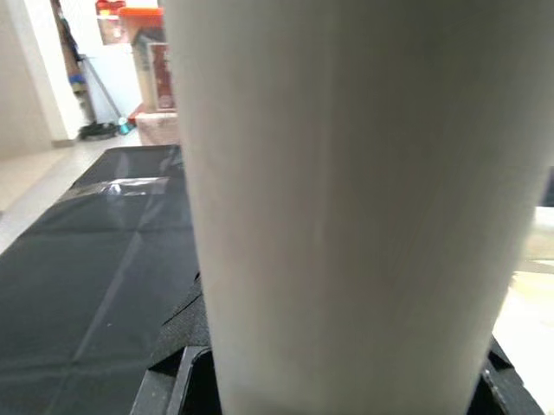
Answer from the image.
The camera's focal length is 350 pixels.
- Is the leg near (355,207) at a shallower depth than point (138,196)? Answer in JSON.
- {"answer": true}
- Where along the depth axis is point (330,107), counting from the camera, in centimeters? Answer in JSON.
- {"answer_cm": 4.2}
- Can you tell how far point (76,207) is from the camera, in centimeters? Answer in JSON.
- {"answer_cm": 48.9}
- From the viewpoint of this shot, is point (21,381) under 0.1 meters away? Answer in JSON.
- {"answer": false}
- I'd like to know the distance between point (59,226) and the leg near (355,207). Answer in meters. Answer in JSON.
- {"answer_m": 0.491}
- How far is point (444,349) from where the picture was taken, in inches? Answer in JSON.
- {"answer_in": 2.2}
